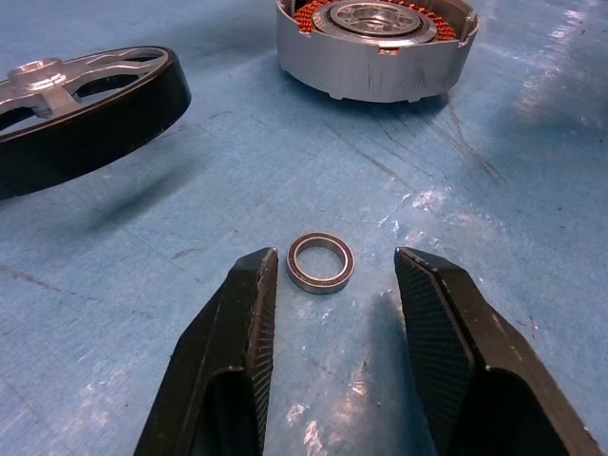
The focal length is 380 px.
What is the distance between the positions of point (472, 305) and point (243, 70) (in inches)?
6.67

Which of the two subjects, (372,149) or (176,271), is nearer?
(176,271)

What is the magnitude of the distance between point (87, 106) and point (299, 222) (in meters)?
0.069

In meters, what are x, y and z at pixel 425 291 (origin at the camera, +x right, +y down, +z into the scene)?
(0.030, 0.015, 0.093)

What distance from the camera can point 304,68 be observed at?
0.168 metres

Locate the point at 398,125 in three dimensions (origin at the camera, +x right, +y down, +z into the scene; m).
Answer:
(0.043, -0.049, 0.173)

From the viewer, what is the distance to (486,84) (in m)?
0.208

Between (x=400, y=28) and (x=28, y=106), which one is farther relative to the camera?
(x=400, y=28)

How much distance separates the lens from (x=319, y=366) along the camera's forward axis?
0.314ft

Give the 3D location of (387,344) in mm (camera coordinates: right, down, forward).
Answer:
(22, 30, 101)

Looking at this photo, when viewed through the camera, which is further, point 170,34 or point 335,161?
point 170,34

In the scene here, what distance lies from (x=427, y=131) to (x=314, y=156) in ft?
0.190

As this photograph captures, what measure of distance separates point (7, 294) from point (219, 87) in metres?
0.126

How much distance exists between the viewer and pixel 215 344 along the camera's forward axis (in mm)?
72

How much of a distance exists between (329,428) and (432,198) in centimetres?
9.1

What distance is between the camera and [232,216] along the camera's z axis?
127 mm

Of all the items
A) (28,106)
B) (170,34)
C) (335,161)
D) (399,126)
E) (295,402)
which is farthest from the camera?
(170,34)

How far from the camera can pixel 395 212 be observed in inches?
5.32

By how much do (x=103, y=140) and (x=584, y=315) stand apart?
14.7 centimetres

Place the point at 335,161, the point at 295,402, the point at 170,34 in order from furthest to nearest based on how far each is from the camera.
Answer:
1. the point at 170,34
2. the point at 335,161
3. the point at 295,402

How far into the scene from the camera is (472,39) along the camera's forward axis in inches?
6.49

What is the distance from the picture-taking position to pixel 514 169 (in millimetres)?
158

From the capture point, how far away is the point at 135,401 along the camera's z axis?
87 mm
